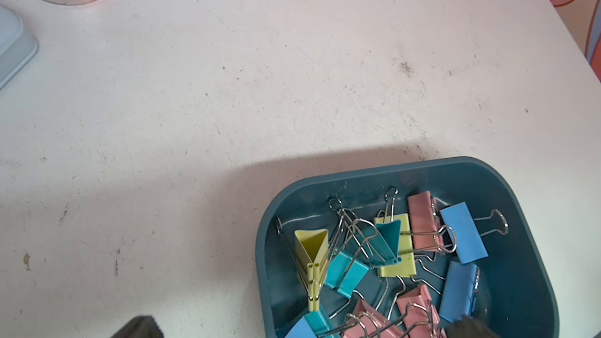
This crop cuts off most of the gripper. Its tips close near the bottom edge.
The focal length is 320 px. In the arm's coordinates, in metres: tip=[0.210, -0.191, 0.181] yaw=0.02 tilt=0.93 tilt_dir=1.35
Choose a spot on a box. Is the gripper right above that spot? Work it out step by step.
Box: at (531, 272)
Going straight down, the gripper lands at: (233, 320)
Gap right in the picture ≈ 0.252 m
Gap up in the picture ≈ 0.034 m
Picture right, in the arm's axes = (cos(yaw), sin(yaw)) = (cos(0.02), sin(0.02)) = (1.000, 0.020)
Picture up, in the arm's axes = (-sin(yaw), cos(yaw)) = (-0.020, 1.000)
Move = gap right × picture right + gap up × picture up = 0.252 × (1.000, 0.020) + 0.034 × (-0.020, 1.000) = (0.251, 0.039) m
Goal = tip + move = (0.210, -0.191) + (0.251, 0.039) = (0.461, -0.152) m
Distance to move = √(0.251² + 0.039²) = 0.254 m
Lined up (within 0.02 m)? 0.254 ≥ 0.02, so no
